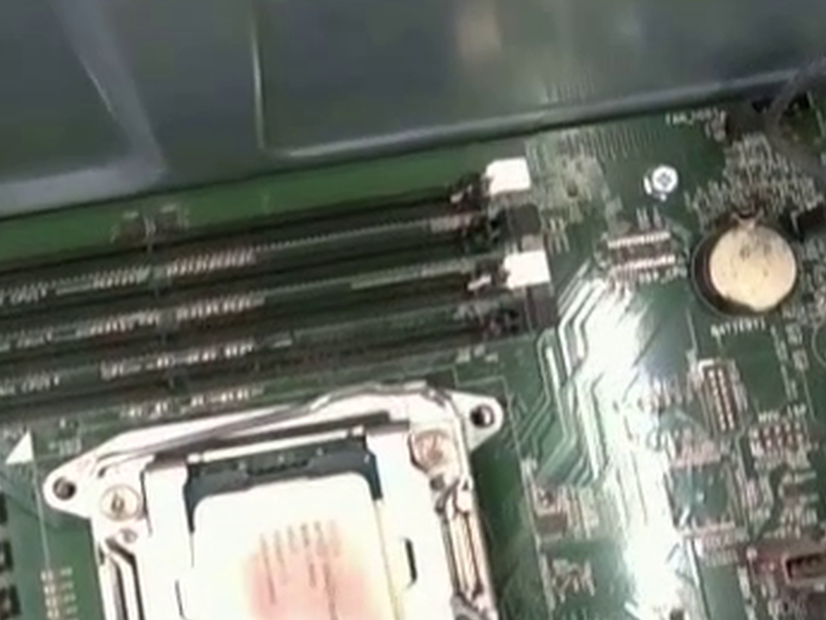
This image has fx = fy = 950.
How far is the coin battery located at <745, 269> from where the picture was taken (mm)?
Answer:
213 millimeters.
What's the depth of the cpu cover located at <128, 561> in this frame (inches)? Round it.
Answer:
8 inches.
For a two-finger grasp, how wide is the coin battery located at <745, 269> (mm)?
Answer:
23 millimeters.
